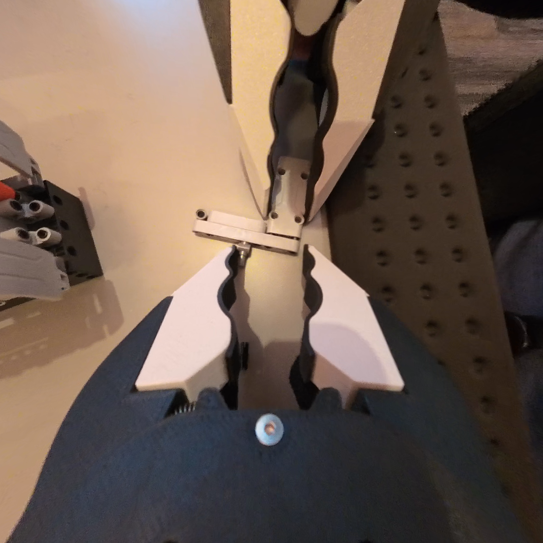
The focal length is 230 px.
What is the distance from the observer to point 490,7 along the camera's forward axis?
0.619 ft

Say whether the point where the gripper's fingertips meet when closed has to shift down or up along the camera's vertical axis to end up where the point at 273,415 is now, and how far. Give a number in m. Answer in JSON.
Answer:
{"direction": "down", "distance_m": 0.048}

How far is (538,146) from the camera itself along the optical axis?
0.148 m

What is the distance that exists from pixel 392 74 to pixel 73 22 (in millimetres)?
241

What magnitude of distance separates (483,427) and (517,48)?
1886 mm

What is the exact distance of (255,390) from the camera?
0.142 m

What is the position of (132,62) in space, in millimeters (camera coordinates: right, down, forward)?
(-105, -158, 172)

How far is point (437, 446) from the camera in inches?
1.96

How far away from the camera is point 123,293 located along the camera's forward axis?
0.147m

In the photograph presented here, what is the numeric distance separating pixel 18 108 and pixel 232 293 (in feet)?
0.698

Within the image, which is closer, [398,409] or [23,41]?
[398,409]

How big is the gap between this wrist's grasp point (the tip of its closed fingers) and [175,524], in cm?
12.9

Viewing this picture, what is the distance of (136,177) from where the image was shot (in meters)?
0.159

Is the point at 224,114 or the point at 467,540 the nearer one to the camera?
the point at 467,540

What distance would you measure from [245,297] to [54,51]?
0.766 feet

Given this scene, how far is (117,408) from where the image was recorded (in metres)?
0.056

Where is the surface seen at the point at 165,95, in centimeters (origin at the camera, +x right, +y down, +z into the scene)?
(-7.9, -13.1, 17.0)

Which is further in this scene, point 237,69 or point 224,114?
point 224,114

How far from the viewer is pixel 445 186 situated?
0.484ft

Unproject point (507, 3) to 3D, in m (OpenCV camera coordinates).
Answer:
(0.189, -0.214, 0.182)

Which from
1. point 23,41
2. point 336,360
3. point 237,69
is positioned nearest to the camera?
point 336,360

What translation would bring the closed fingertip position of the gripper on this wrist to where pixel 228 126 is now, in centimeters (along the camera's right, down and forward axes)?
(-3.2, -9.2, 1.7)

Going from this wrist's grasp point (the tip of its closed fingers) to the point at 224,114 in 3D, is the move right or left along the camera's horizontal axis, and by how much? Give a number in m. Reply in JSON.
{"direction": "left", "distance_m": 0.035}

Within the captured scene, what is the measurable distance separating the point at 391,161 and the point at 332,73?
0.232 feet

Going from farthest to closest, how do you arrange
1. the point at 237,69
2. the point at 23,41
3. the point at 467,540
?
the point at 23,41 > the point at 237,69 > the point at 467,540

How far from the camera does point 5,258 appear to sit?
0.088 meters

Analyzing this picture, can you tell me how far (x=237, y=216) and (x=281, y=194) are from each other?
0.034 meters
